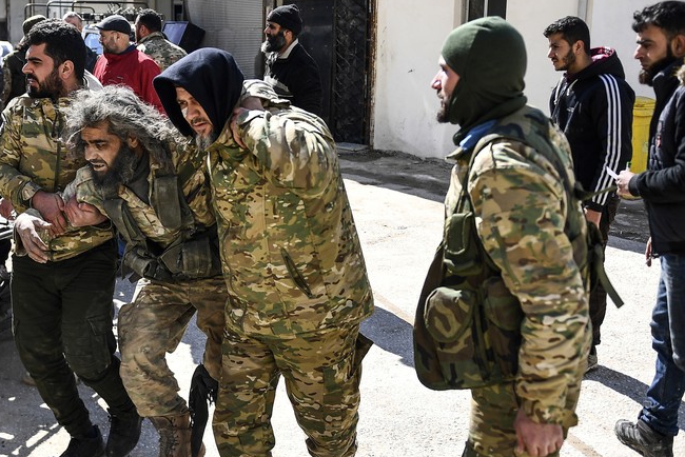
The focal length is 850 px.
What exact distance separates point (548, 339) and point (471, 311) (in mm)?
221

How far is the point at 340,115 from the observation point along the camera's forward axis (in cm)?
1295

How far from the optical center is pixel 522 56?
7.26 feet

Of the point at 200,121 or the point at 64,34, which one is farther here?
the point at 64,34

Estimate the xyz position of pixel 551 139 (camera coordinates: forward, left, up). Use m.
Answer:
(2.23, -0.54, 0.23)

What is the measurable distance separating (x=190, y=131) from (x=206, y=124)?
0.19m

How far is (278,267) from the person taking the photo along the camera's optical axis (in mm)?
2766

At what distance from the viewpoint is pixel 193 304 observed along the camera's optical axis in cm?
325

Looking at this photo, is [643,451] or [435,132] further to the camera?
[435,132]

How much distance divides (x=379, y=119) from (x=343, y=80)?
3.25 ft

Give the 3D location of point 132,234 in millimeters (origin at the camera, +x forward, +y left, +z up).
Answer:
(3153, 787, -22)

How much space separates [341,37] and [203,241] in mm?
9919

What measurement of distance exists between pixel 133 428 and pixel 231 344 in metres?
0.93

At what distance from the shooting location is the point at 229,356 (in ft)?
9.65

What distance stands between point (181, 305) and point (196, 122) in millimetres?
887

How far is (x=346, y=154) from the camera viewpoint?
1222 cm

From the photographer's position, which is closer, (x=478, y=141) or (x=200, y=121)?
(x=478, y=141)

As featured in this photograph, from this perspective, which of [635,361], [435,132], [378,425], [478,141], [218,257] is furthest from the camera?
[435,132]

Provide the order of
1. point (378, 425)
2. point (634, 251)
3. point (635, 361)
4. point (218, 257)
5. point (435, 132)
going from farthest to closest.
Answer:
point (435, 132) > point (634, 251) > point (635, 361) > point (378, 425) > point (218, 257)

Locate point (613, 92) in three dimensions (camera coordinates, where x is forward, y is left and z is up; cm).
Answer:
(421, -132, 67)

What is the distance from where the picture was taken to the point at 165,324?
3.26 m

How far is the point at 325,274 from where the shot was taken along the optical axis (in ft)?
9.21

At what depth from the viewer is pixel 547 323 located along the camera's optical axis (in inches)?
81.7
